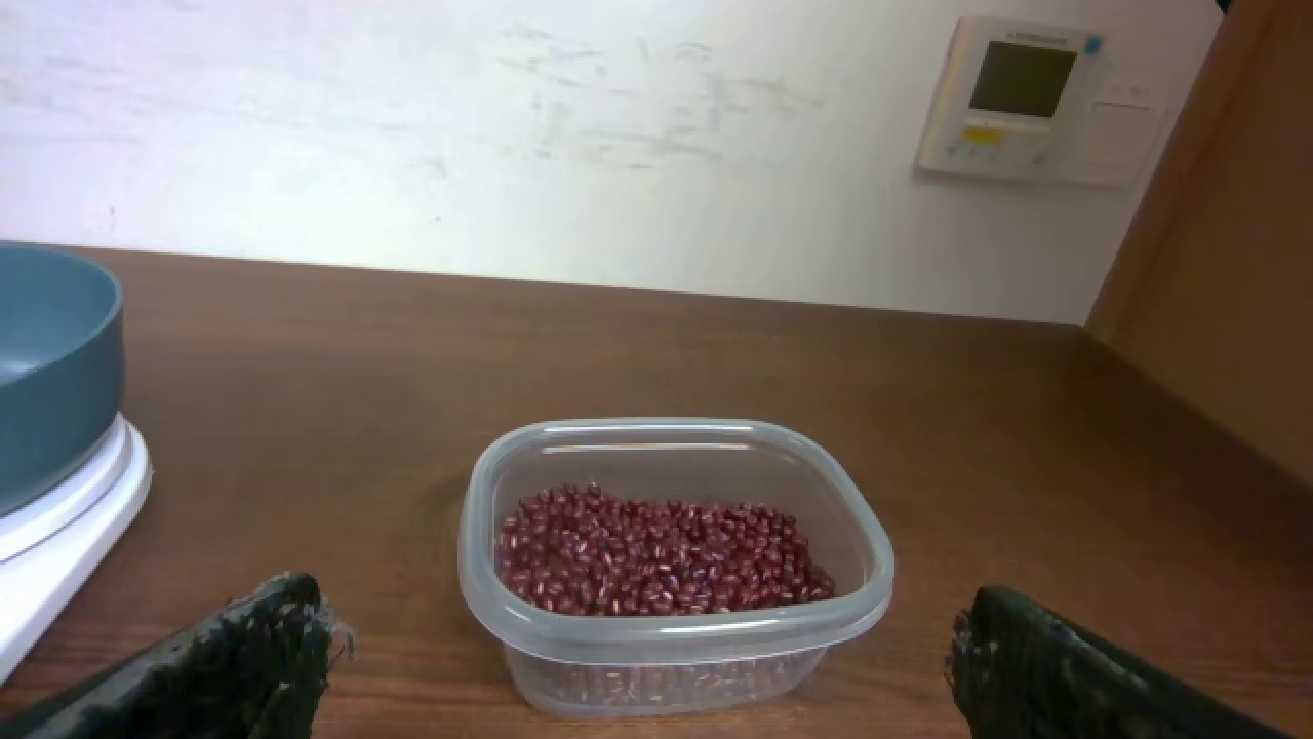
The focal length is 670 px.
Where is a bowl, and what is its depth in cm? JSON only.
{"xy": [600, 666], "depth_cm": 21.2}
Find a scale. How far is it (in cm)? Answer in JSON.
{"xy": [62, 532], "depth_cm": 27.1}
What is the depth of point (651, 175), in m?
0.582
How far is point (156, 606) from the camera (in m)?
0.276
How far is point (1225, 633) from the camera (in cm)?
34.2
